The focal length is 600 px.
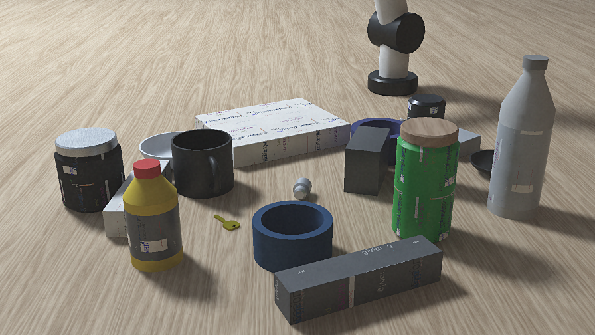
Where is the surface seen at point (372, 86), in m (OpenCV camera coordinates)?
(0.168, -0.183, 1.341)

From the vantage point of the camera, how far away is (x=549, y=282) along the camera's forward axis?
67.5 centimetres

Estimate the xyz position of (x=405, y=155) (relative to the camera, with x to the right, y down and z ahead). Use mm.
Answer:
(129, -14, 715)

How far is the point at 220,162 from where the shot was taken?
2.820 ft

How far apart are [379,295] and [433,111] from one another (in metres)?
0.314

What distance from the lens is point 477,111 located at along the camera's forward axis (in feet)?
4.030

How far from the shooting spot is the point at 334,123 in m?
1.054

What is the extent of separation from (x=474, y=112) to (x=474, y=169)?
292 millimetres

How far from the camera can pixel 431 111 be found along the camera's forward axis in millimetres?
847

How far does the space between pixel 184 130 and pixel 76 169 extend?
35.0cm

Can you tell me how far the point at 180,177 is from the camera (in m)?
0.869

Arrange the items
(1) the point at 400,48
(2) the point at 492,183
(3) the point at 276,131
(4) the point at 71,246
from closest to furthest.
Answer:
(4) the point at 71,246 → (2) the point at 492,183 → (3) the point at 276,131 → (1) the point at 400,48

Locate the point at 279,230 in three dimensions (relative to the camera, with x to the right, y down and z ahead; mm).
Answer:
(-23, 81, 761)

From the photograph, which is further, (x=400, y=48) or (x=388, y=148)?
(x=400, y=48)

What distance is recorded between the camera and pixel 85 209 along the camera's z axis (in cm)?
82.4

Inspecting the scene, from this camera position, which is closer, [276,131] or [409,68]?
[276,131]

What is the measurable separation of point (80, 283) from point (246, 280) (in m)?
0.189

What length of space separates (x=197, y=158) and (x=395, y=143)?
323mm

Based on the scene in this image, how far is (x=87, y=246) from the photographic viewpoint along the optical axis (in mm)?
752

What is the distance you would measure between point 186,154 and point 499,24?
159.8 cm

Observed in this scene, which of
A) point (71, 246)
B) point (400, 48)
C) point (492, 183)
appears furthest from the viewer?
point (400, 48)

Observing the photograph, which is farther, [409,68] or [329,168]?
[409,68]

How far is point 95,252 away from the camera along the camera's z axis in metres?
0.739
